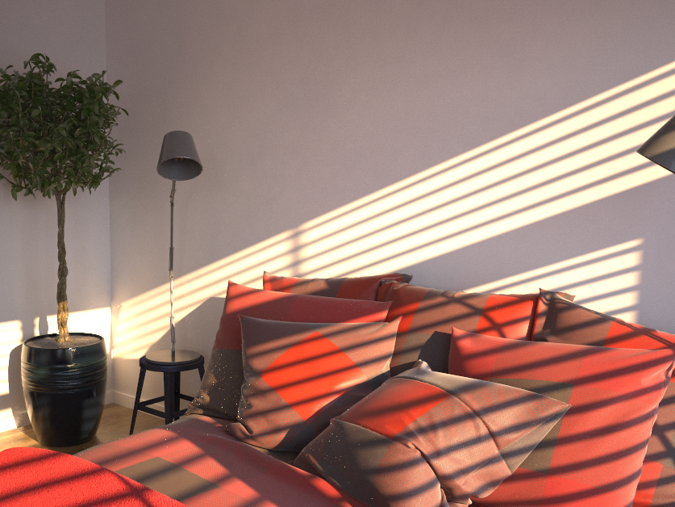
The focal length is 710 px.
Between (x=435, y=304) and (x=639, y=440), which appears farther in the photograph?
(x=435, y=304)

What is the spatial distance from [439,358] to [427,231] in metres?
0.69

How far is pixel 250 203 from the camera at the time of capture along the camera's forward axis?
3646 millimetres

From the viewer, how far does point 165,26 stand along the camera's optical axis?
3.94 meters

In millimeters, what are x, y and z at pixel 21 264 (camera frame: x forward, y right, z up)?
(3927, -1762, -60)

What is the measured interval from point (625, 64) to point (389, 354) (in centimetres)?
129

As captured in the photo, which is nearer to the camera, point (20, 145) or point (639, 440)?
point (639, 440)

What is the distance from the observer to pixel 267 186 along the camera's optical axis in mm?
3570

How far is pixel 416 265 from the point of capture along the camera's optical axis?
308 cm

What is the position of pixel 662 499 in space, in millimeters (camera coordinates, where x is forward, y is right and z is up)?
(2006, 911, -689)

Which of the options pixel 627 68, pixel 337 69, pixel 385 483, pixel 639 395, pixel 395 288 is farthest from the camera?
pixel 337 69

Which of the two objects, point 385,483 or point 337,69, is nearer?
point 385,483

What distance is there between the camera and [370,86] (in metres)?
3.17

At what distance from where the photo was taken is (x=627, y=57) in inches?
99.5

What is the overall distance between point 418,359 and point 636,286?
0.81 meters

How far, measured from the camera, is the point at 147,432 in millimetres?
2441

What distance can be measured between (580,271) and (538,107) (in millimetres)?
631

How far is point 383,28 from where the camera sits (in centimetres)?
311

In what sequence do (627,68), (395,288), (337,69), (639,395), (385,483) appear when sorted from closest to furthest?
(385,483), (639,395), (627,68), (395,288), (337,69)

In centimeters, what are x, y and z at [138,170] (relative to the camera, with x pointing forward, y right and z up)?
(417, -117, 48)

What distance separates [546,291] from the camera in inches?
101

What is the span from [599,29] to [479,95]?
0.49 meters

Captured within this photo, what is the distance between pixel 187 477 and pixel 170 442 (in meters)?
0.29
